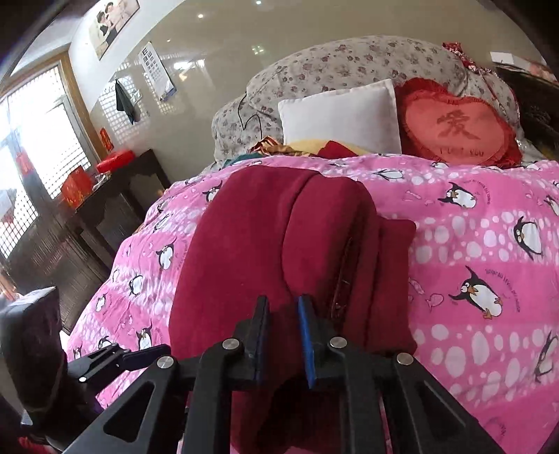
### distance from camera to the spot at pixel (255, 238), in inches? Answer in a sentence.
The range from the camera to the spot at pixel (255, 238) is 6.6 inches.

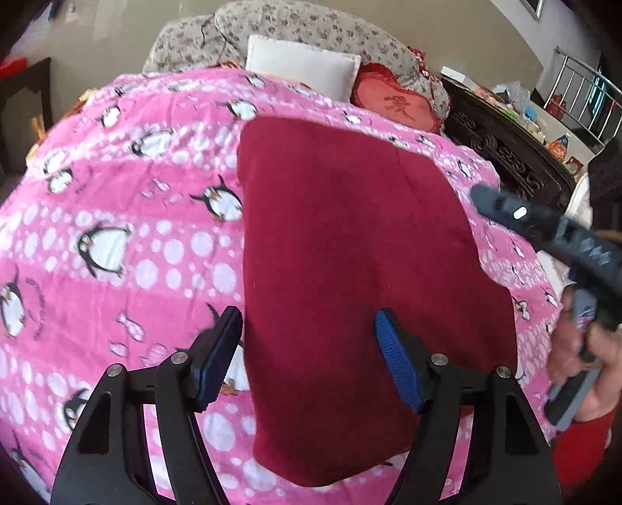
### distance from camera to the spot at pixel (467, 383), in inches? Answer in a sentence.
The range from the camera to the spot at pixel (467, 383) is 2.4 inches.

